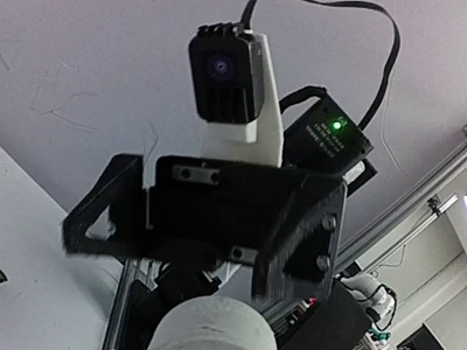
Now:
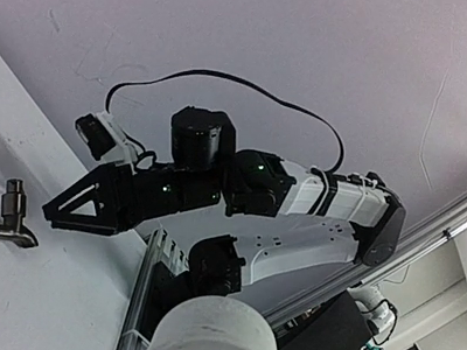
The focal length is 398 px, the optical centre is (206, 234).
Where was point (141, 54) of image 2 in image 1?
[90, 81]
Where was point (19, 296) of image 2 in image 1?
out of view
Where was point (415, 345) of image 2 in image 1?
[423, 325]
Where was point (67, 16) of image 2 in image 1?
[15, 55]
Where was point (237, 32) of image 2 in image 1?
[179, 44]
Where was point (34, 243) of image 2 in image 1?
[3, 278]
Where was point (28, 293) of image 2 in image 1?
[2, 326]
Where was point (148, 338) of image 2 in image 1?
out of view
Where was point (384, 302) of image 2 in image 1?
[382, 287]
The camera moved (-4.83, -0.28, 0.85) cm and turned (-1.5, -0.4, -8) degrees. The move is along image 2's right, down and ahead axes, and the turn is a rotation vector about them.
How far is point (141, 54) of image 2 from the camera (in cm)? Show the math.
In image 1: (90, 81)
Lens distortion: too large to triangulate
Depth by eye ≈ 64.2 cm
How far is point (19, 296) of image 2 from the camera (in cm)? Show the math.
In image 1: out of view, so can't triangulate
Depth by eye ≈ 38.7 cm
